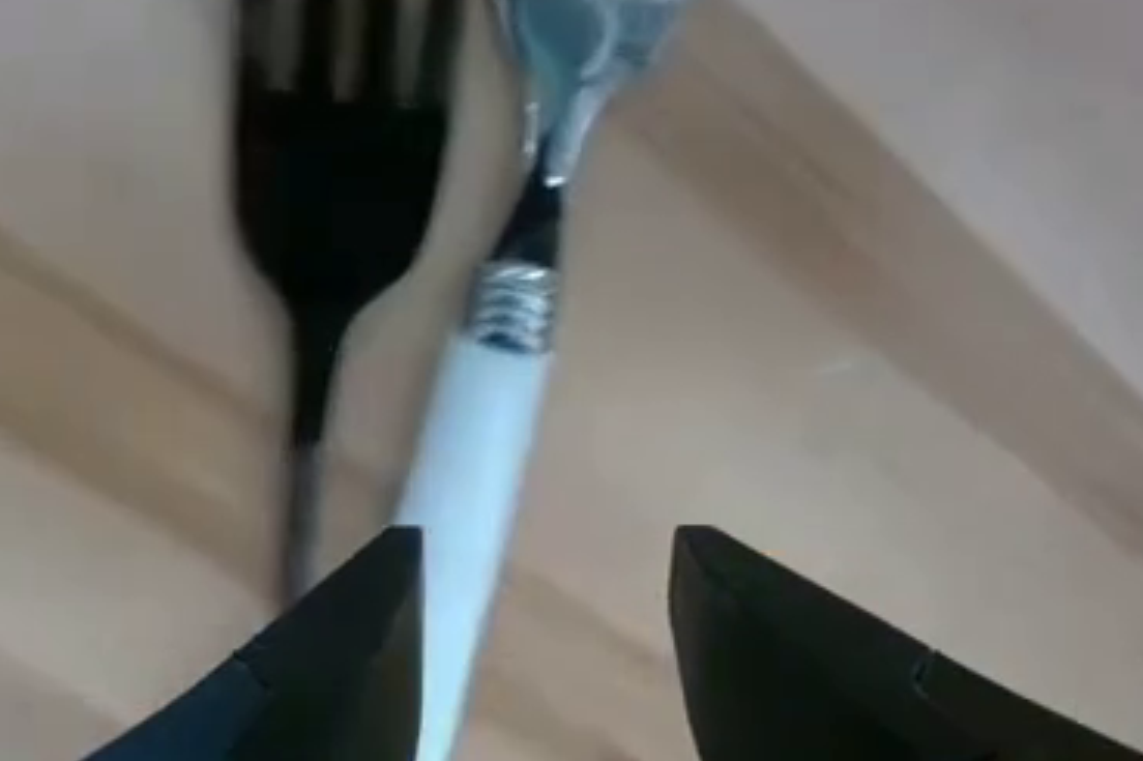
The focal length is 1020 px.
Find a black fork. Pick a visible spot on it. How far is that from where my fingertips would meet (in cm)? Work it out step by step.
Where the fingertips would meet: at (577, 585), depth ≈ 10.9 cm
Black fork: at (318, 150), depth ≈ 12.1 cm
Forward = object depth - fingertip depth = 12.1 - 10.9 = 1.2 cm
Right of the fingertips ≈ -2.9 cm
Down from the fingertips ≈ -4.9 cm
Straight-line distance = sqrt(forward^2 + right^2 + down^2) = sqrt(1.2^2 + (-2.9)^2 + (-4.9)^2) = 5.8 cm
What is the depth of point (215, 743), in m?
0.062
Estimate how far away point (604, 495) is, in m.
0.140
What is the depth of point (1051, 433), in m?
0.138
